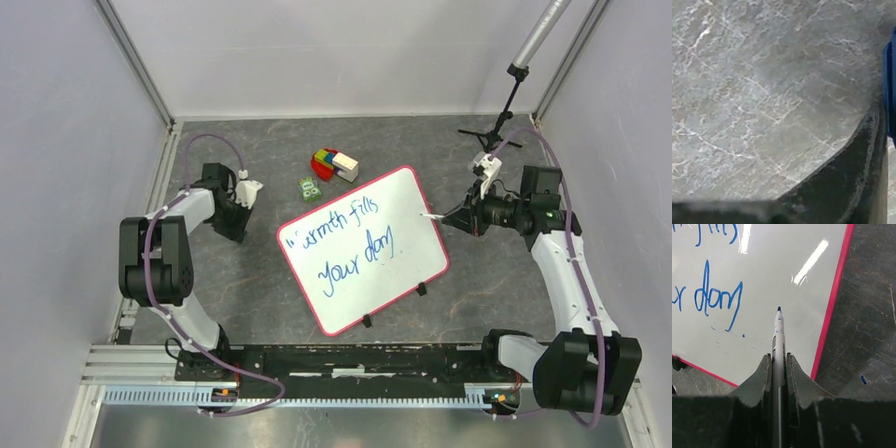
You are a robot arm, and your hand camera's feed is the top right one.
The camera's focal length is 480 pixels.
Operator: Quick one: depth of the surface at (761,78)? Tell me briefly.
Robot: About 150 mm.
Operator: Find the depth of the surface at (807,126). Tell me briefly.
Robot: About 158 mm from the camera.
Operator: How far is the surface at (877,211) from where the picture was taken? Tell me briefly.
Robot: The camera is 101 mm from the surface at (877,211).
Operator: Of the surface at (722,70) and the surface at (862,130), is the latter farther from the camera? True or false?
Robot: false
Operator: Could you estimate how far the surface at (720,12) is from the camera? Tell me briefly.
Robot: Looks like 139 mm.
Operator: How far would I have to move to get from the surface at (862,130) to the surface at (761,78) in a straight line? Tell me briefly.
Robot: The distance is about 42 mm.
